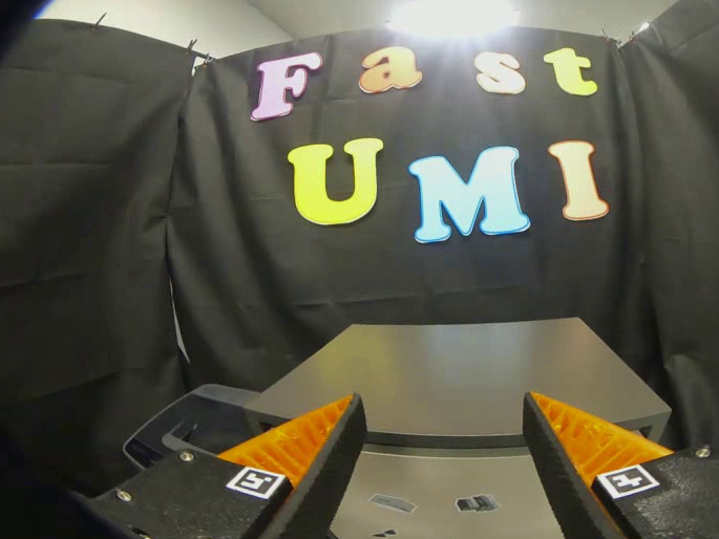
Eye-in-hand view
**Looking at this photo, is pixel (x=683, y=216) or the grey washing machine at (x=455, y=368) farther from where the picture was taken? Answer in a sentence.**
Pixel (x=683, y=216) lies farther out.

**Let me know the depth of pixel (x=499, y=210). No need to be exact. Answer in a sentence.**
I'd estimate 93 cm.

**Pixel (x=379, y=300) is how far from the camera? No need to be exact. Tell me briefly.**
Roughly 105 cm.

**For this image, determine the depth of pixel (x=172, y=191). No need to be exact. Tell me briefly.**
112 cm or so.

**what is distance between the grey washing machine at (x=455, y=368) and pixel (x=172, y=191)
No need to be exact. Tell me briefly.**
Somewhere around 121 cm.

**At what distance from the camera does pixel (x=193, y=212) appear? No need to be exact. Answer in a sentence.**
The camera is 110 cm from pixel (x=193, y=212).

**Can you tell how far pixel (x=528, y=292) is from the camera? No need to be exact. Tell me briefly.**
Roughly 91 cm.

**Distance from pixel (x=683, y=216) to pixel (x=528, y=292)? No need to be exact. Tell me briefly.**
Best guess: 53 cm.

